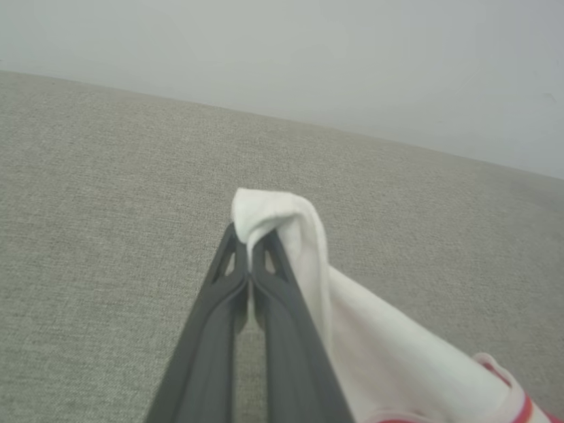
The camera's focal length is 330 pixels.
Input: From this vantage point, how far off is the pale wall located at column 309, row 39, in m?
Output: It's 0.503m away.
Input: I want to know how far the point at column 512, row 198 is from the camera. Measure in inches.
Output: Approximately 14.2in.
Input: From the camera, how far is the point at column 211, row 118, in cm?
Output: Roughly 34.9cm.
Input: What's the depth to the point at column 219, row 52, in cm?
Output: 50.8cm, roughly.
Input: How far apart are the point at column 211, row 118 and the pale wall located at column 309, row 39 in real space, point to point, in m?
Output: About 0.252m.
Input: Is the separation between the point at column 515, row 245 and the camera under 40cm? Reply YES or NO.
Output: YES
